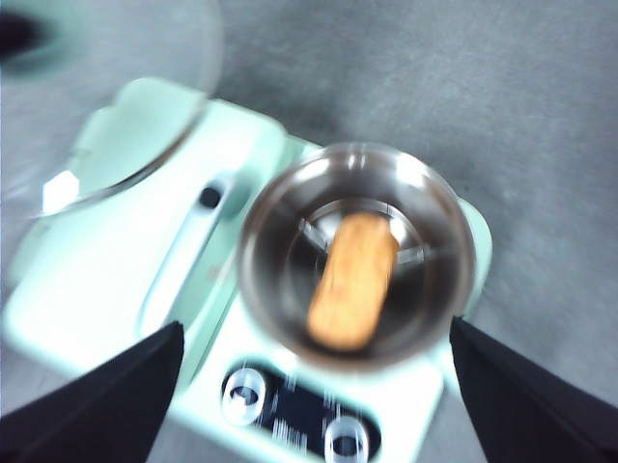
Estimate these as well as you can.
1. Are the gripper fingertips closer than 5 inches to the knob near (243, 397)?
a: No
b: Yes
a
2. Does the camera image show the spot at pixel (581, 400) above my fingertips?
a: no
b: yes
a
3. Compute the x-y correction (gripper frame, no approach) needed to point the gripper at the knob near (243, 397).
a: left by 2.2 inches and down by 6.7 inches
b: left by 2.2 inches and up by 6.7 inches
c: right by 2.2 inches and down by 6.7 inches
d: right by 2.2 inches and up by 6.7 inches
a
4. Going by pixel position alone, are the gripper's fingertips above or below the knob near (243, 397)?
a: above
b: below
a
